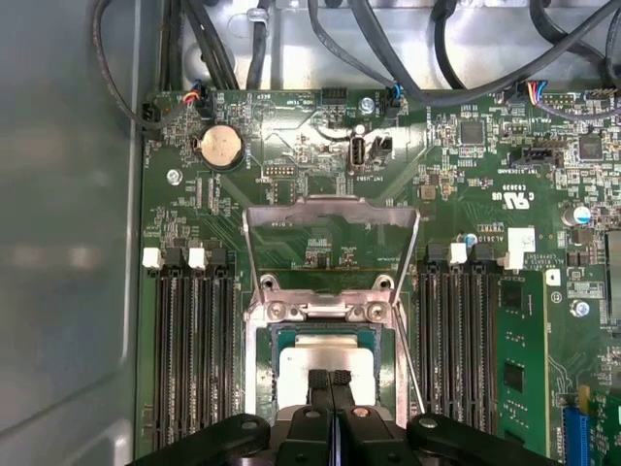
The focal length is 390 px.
Relative to the camera, the case wall at (68, 244) sits at a depth of 137 mm.
Seen from the camera, the coin battery at (220, 146) lies at a depth of 184 mm.
The spot at pixel (111, 368) appears at a camera distance of 165 mm.
The case wall at (68, 244) and the spot at pixel (604, 27) are 261 mm apart.
Comparing how far the spot at pixel (129, 143) and the spot at pixel (68, 81) are from the camera, the nearer is the spot at pixel (68, 81).
Between the spot at pixel (538, 49) and the spot at pixel (486, 277), the lens is nearest to the spot at pixel (486, 277).
Measured in 3D, the distance from the coin battery at (220, 146) to the spot at pixel (129, 143) is 43 mm.
The spot at pixel (433, 129) has a depth from the camera of 189 mm.
